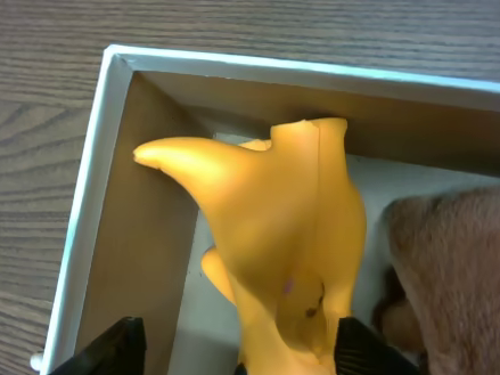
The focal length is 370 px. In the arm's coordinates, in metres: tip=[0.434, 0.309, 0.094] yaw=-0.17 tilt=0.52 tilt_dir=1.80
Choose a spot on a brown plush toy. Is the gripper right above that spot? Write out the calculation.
Brown plush toy: at (496, 246)
Where the gripper would land: (253, 310)
Error right in the picture ≈ 0.072 m
Error up in the picture ≈ 0.023 m
Picture right, in the arm's axes = (cos(yaw), sin(yaw)) = (cos(-0.17), sin(-0.17)) = (0.986, -0.169)
Picture up, in the arm's axes = (-sin(yaw), cos(yaw)) = (0.169, 0.986)
Move = error right × picture right + error up × picture up = 0.072 × (0.986, -0.169) + 0.023 × (0.169, 0.986) = (0.075, 0.011) m
Target = tip + move = (0.434, 0.309) + (0.075, 0.011) = (0.509, 0.320) m
Distance to move = √(0.075² + 0.011²) = 0.076 m
Lined up (within 0.02 m)? 0.076 ≥ 0.02, so no
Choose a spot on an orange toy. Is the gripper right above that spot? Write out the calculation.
Orange toy: at (271, 188)
Where the gripper would land: (253, 310)
Error right in the picture ≈ 0.006 m
Error up in the picture ≈ 0.041 m
Picture right, in the arm's axes = (cos(yaw), sin(yaw)) = (cos(-0.17), sin(-0.17)) = (0.986, -0.169)
Picture up, in the arm's axes = (-sin(yaw), cos(yaw)) = (0.169, 0.986)
Move = error right × picture right + error up × picture up = 0.006 × (0.986, -0.169) + 0.041 × (0.169, 0.986) = (0.013, 0.039) m
Target = tip + move = (0.434, 0.309) + (0.013, 0.039) = (0.447, 0.348) m
Distance to move = √(0.013² + 0.039²) = 0.041 m
Lined up (within 0.02 m)? 0.041 ≥ 0.02, so no
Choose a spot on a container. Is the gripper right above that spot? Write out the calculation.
Container: at (448, 132)
Where the gripper would land: (253, 310)
Error right in the picture ≈ 0.063 m
Error up in the picture ≈ 0.059 m
Picture right, in the arm's axes = (cos(yaw), sin(yaw)) = (cos(-0.17), sin(-0.17)) = (0.986, -0.169)
Picture up, in the arm's axes = (-sin(yaw), cos(yaw)) = (0.169, 0.986)
Move = error right × picture right + error up × picture up = 0.063 × (0.986, -0.169) + 0.059 × (0.169, 0.986) = (0.072, 0.048) m
Target = tip + move = (0.434, 0.309) + (0.072, 0.048) = (0.506, 0.357) m
Distance to move = √(0.072² + 0.048²) = 0.087 m
Lined up (within 0.02 m)? 0.087 ≥ 0.02, so no
